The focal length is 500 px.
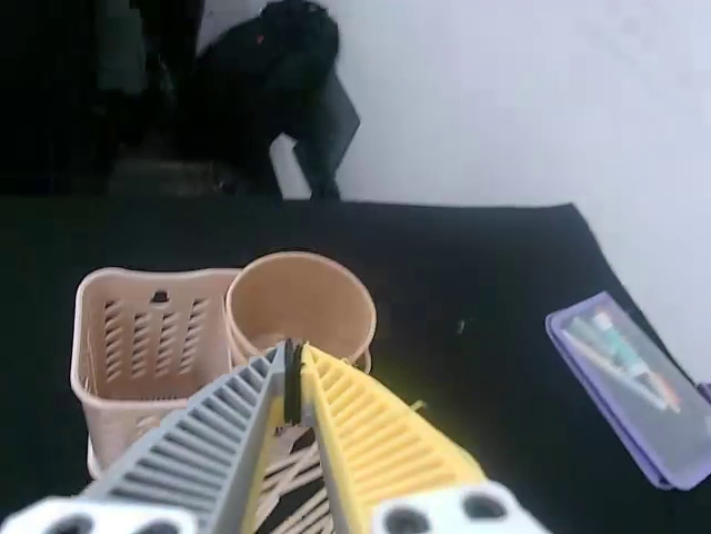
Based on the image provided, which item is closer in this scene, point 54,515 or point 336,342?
point 54,515

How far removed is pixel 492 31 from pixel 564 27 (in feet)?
0.450

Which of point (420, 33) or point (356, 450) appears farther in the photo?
point (420, 33)

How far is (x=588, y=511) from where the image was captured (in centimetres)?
47.4

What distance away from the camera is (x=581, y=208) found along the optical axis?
0.788 metres

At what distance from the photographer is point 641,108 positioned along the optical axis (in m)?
0.702

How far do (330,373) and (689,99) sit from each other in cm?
73.3

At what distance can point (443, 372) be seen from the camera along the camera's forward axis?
514 millimetres

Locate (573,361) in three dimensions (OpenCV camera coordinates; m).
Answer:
(0.268, 0.117, 0.588)

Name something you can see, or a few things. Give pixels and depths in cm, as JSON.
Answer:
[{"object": "cup", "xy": [301, 306], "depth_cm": 32.5}, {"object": "basket", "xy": [150, 335], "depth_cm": 33.2}, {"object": "purple tray", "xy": [632, 384], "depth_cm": 59.6}]

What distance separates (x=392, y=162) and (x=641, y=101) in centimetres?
53.4

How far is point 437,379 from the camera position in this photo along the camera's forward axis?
506mm

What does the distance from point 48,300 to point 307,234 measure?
0.259 m

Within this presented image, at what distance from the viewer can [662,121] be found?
681 millimetres

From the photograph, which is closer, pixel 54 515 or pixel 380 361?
pixel 54 515

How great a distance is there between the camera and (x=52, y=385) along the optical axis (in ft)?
1.268

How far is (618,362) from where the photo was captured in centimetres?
61.1

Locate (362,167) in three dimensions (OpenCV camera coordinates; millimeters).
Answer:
(50, -228, 1244)
